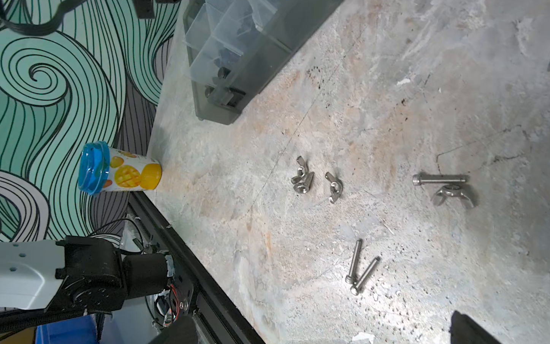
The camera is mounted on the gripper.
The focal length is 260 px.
<question>Depth reading at the point at column 34, row 28? Report lengths in cm. Just the number.</question>
<answer>57.1</answer>
<question>Which of the two, the point at column 483, row 90 or the point at column 133, row 204, is further from the camera?</question>
<answer>point at column 133, row 204</answer>
<question>Depth order question: does the point at column 378, row 149 come after the point at column 447, row 164 going away from the camera? Reply YES or NO.</question>
<answer>YES</answer>
<question>Give the 3D distance separating the point at column 240, row 206 and the point at column 447, row 164. Report lengths in cm. Just the number.</question>
<answer>25.9</answer>
<question>Estimate the camera's range to the point at column 447, row 32. Report lengths in cm. Just the number.</question>
<answer>18.3</answer>
